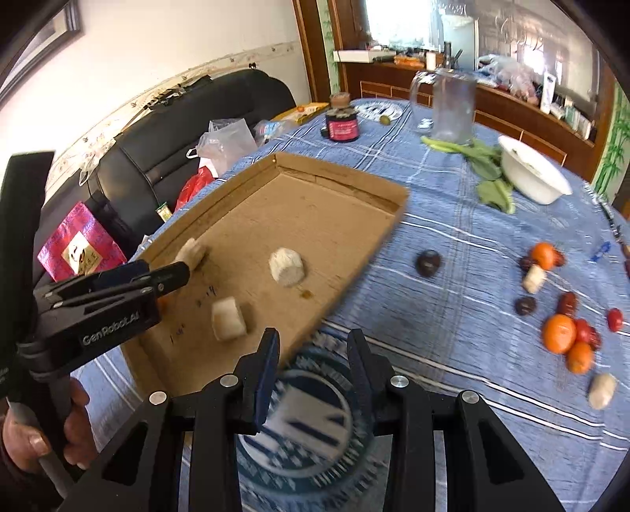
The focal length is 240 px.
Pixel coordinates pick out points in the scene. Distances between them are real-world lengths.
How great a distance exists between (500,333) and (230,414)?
216mm

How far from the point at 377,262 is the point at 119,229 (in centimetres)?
103.3

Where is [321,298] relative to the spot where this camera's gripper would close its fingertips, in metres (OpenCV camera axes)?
(0.008, -0.013, 0.079)

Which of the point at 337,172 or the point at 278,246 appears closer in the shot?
the point at 278,246

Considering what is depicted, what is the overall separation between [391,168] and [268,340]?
312 millimetres

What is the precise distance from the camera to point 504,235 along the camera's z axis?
0.720ft

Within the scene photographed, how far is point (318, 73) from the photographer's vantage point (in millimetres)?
1084

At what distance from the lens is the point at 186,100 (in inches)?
31.06

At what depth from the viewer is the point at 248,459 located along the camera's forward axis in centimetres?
13.7

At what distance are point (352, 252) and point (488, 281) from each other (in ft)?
0.466

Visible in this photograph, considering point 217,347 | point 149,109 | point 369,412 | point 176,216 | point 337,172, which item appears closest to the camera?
point 369,412

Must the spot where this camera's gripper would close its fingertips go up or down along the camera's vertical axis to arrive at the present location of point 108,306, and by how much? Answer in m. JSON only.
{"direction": "up", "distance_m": 0.020}

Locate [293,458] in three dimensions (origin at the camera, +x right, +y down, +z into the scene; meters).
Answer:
(-0.013, 0.134, 0.135)

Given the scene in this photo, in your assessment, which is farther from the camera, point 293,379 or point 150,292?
point 293,379

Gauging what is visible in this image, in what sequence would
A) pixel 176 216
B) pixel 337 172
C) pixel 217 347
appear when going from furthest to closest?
pixel 176 216 > pixel 337 172 > pixel 217 347

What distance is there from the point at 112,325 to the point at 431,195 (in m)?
0.318

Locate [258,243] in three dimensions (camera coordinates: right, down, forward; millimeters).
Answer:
(-57, -30, 257)

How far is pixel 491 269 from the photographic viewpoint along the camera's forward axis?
197mm

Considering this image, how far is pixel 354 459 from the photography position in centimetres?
13.0

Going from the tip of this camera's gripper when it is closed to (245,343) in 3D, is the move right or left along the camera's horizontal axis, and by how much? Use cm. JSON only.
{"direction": "left", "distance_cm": 5.6}

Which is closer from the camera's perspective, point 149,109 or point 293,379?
point 293,379

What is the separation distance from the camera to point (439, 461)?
11.5 cm

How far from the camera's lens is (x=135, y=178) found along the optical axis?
757mm

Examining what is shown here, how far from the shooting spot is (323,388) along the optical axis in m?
0.166

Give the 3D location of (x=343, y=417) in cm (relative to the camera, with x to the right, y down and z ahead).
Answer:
(2.3, 10.5, 15.1)

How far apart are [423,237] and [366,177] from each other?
0.091 meters

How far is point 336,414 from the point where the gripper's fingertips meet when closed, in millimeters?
73
